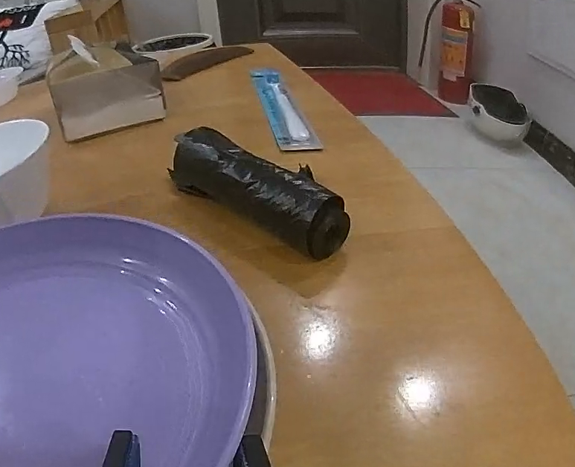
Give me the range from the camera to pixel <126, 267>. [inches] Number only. 7.6
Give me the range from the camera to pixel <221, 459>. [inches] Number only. 4.1
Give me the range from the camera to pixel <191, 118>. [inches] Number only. 16.6
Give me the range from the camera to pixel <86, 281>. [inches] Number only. 7.6
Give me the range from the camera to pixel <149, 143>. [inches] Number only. 14.9
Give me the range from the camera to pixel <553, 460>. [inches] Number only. 6.0
